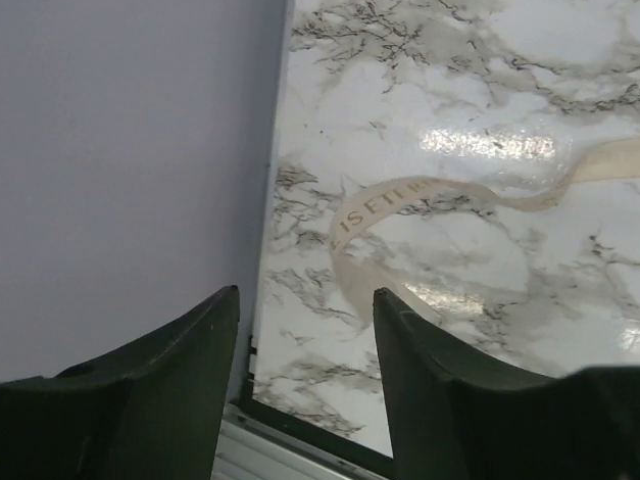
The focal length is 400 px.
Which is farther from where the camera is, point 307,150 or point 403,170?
point 307,150

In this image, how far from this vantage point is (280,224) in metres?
0.363

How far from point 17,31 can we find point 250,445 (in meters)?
0.393

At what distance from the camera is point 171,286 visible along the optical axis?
0.316 meters

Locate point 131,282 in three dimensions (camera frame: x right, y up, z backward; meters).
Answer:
(-0.133, -0.030, -0.280)

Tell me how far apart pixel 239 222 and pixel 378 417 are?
0.704 ft

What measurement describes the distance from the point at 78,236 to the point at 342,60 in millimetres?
228

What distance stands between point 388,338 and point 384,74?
9.62 inches

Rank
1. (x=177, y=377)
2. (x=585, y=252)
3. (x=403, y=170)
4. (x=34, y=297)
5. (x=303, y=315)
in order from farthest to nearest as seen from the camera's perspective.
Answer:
(x=303, y=315) > (x=403, y=170) > (x=585, y=252) > (x=34, y=297) > (x=177, y=377)

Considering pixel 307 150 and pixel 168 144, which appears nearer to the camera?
pixel 168 144

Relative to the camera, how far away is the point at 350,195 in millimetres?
330

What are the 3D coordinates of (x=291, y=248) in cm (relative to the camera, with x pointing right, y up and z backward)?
(-2.6, -0.8, -36.1)

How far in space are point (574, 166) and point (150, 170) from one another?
28.4cm

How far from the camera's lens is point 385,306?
12.3cm

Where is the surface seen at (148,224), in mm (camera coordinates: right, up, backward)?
(-122, 11, -283)

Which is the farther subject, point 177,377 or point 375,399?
point 375,399

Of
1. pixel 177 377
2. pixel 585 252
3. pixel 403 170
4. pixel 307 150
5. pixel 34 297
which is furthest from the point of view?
pixel 307 150

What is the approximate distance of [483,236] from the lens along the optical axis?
290 millimetres

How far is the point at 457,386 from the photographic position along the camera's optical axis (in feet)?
0.197

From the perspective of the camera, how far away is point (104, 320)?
266 millimetres

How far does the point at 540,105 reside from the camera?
26.3 centimetres

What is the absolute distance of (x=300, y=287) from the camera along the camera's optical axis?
0.363 meters

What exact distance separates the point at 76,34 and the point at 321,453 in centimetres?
38.2
